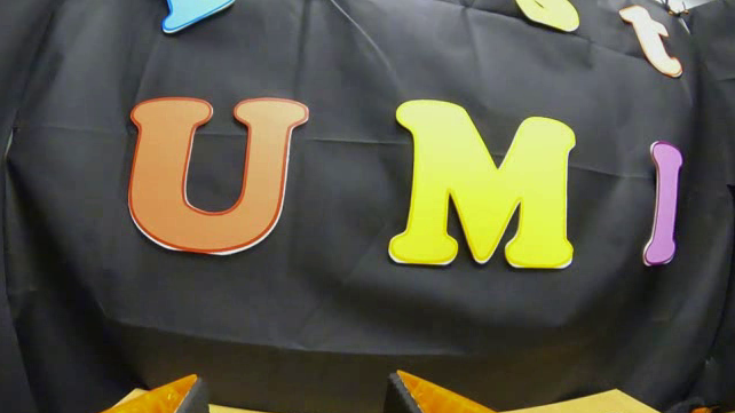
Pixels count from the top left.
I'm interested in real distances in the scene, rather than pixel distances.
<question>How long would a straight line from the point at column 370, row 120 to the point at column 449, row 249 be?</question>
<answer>0.276 metres.</answer>
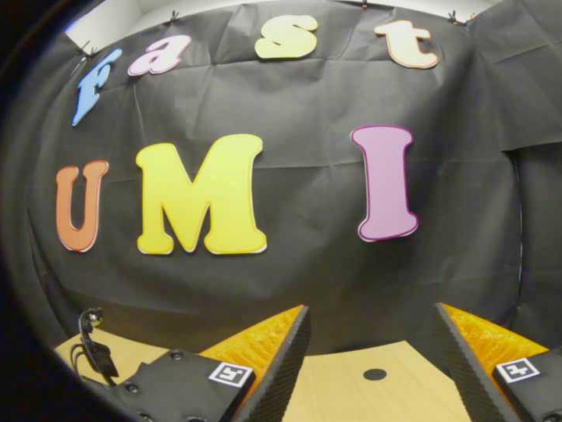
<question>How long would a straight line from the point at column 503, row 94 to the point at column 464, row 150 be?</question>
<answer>0.264 metres.</answer>
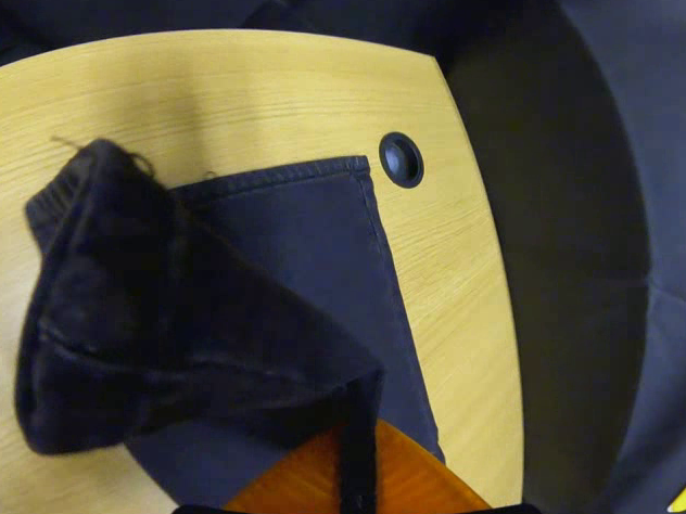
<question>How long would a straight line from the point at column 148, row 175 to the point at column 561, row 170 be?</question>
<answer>0.354 metres.</answer>
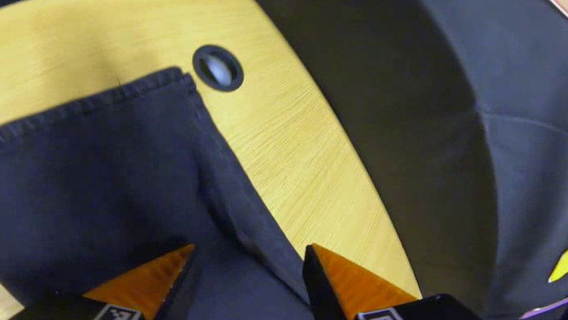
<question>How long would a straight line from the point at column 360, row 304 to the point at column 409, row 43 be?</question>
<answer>0.279 metres.</answer>
